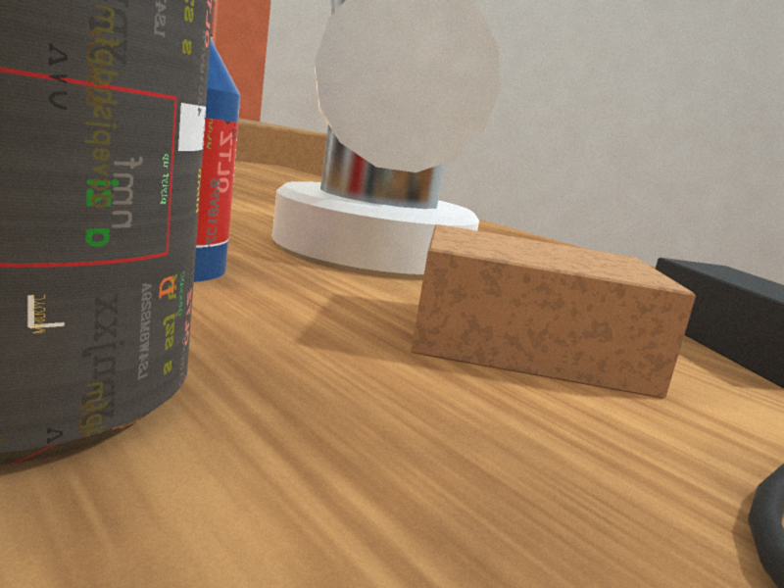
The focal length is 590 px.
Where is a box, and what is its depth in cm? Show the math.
Location: (550, 311)
Endpoints: (421, 286), (683, 334)
Apparent size = √((683 − 421)² + (334 − 286)²) = 266 px
Real size ≈ 8.8 cm
Distance = focal length × real size ÷ apparent size = 590 × 8.8 ÷ 266 = 19.5 cm
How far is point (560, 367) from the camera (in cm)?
20.2
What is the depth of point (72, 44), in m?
0.096
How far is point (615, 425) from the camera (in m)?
0.175
